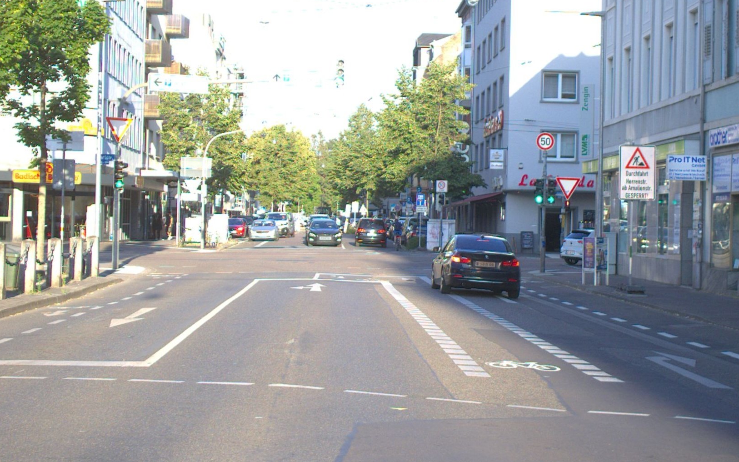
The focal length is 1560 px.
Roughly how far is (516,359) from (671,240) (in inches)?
1022

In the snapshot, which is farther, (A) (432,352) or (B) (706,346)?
(B) (706,346)

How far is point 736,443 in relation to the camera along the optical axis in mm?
11234

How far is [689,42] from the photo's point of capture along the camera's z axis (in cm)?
4168

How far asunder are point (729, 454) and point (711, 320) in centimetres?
1720

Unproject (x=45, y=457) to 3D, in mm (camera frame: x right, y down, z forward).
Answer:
(-2020, 1401, 9709)

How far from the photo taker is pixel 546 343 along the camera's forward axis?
21073mm

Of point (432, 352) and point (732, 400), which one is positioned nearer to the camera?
point (732, 400)

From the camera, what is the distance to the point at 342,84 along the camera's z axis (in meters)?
47.9

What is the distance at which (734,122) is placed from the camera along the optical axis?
36447 millimetres

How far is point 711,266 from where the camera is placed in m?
38.0

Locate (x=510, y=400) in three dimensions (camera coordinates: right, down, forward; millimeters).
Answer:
(1224, 1463, 13563)

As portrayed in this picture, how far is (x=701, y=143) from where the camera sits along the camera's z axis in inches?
1503

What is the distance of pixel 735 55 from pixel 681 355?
1855cm

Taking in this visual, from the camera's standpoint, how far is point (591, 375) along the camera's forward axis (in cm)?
1664

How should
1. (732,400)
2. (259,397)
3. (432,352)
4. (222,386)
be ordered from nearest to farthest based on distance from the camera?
(259,397)
(222,386)
(732,400)
(432,352)

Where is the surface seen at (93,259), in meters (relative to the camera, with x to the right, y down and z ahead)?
(-6.44, 0.67, 36.35)

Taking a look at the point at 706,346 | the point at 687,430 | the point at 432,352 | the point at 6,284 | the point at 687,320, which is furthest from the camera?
the point at 6,284

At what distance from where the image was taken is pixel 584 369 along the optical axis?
17260mm

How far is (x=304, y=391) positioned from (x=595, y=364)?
17.6ft

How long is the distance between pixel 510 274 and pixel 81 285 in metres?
9.45

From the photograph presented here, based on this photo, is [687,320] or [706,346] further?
[687,320]

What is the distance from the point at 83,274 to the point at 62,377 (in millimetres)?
22057
